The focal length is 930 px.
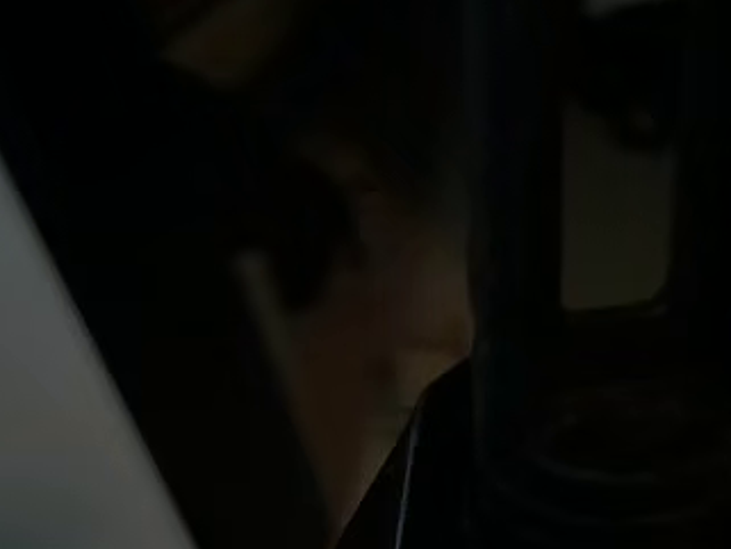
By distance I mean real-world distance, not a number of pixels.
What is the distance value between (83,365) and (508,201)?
0.682 m

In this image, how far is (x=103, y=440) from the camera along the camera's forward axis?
2.496ft

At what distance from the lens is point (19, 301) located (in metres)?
0.677

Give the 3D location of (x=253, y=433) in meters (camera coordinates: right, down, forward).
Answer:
(-0.099, 0.145, 0.879)

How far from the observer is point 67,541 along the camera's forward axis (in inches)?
34.31

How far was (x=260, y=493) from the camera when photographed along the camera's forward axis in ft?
2.924

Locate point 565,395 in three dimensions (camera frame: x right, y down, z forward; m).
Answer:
(0.016, 0.009, 0.071)

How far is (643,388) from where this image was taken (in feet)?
0.231

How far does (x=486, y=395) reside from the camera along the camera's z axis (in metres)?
0.072

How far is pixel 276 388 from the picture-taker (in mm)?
908

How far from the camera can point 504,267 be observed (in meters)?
0.060

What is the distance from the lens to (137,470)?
0.774m

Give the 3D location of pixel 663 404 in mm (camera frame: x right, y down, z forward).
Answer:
(23, 10, 70)
